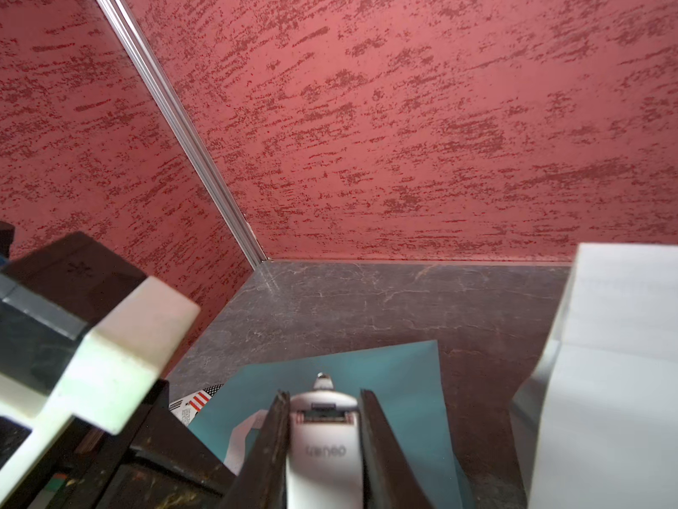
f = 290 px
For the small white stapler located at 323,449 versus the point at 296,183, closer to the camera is the small white stapler located at 323,449.
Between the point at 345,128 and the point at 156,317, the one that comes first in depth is the point at 156,317.
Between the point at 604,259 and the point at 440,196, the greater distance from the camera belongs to the point at 440,196.
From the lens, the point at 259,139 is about 55.6 centimetres away.
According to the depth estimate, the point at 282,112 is 49.8 centimetres from the camera.
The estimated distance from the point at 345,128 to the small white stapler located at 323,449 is 46.4 centimetres.
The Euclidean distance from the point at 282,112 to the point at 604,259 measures 49.6 centimetres.
